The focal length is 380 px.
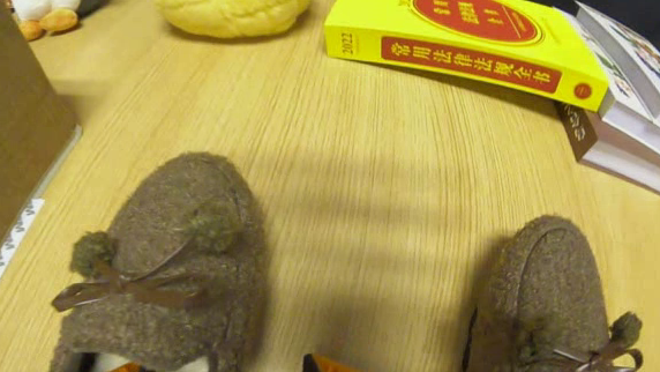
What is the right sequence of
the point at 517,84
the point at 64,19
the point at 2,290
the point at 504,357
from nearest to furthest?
the point at 504,357
the point at 2,290
the point at 517,84
the point at 64,19

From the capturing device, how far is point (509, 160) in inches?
10.89

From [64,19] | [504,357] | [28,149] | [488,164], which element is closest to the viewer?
[504,357]

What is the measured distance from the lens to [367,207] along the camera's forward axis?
24.0 centimetres

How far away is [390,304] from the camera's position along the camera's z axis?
20.2 cm

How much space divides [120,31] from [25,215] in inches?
11.45

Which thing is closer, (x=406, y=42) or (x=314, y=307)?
(x=314, y=307)

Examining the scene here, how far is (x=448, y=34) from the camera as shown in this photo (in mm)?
297

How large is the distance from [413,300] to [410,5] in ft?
1.012

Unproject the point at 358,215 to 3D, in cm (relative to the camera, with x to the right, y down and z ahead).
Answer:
(1.8, 2.1, 23.6)

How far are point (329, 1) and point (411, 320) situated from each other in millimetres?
397

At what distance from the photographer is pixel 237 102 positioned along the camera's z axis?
0.295 m

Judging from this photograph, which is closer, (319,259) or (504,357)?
(504,357)

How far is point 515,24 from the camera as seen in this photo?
31.4cm

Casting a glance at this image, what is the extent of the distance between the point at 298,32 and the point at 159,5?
5.59 inches

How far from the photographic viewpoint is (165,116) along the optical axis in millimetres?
283

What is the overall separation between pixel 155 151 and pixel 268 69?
13.4 cm

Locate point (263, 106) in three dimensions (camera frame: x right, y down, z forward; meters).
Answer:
(-0.050, -0.073, 0.293)

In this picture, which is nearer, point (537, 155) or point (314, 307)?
point (314, 307)

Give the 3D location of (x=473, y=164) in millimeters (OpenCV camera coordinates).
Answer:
(108, -19, 269)

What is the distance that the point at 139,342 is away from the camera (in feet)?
0.349

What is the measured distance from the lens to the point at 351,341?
18.8 centimetres

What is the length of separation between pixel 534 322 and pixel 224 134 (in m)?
0.244
